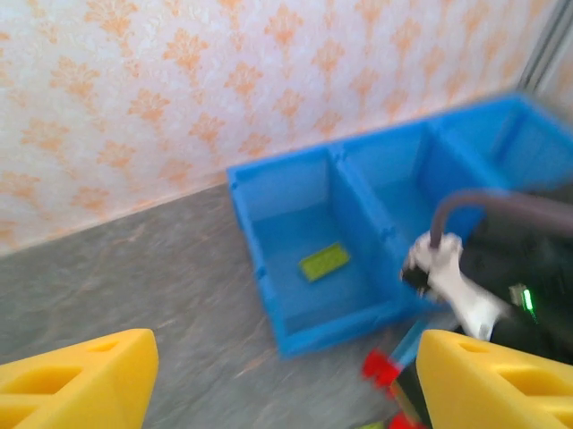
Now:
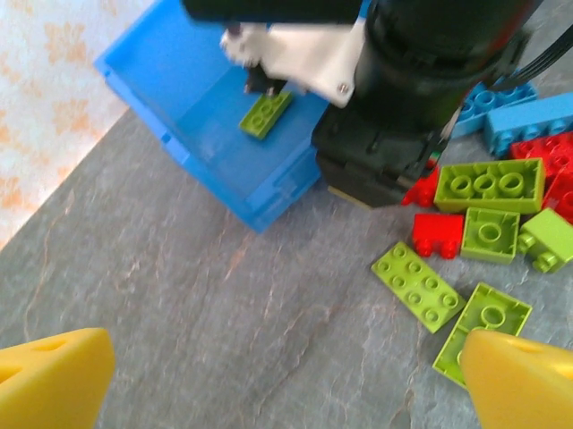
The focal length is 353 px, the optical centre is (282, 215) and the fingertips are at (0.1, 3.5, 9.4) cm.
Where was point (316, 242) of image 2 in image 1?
[316, 387]
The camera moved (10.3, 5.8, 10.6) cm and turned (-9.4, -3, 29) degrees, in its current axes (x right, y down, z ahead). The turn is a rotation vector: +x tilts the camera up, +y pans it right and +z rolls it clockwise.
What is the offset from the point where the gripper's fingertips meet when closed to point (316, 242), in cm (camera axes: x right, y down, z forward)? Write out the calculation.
In image 1: (316, 387)
Lens distortion: small
Corrected for the turn = (316, 387) rotated by (9.4, 3, -29) degrees = (393, 284)
Parallax in x = 393 - 316 = 77 px
Pixels from centre = 393 - 282 = 111 px
Depth = (focal length * move right - pixels from centre * move ahead) / parallax = (353 * 10.3 - 111 * 10.6) / 77 = (3635.9 - 1176.6) / 77 = 2459.3 / 77 = 31.9 cm
Right of the camera = (x - centre x) * depth / focal length = (316 - 282) * 31.9 / 353 = 3.1 cm
Down from the camera = (y - centre y) * depth / focal length = (242 - 215) * 31.9 / 353 = 2.4 cm
Offset = (right, down, depth) - fingertips = (3.1, 2.4, 31.9) - (0.1, 3.5, 9.4) = (3.0, -1.1, 22.5) cm
Between the fingers? no
